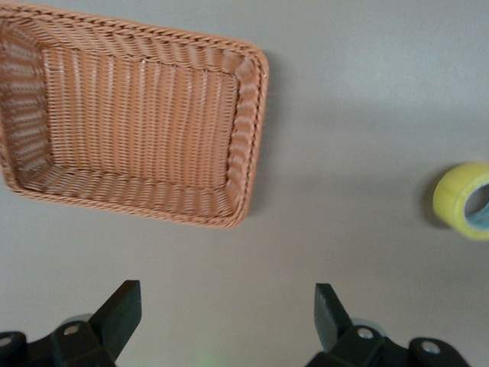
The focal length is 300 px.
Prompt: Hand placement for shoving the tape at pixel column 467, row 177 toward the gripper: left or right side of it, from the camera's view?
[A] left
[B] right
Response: [B]

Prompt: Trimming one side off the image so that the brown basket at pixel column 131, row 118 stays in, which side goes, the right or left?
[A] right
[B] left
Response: [A]

